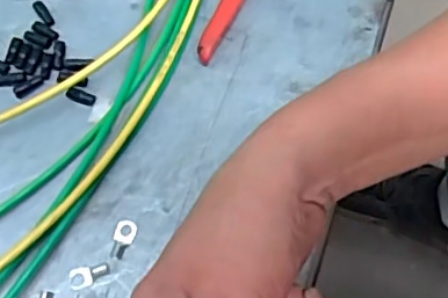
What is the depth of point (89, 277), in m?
0.417
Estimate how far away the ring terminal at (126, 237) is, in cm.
43.0
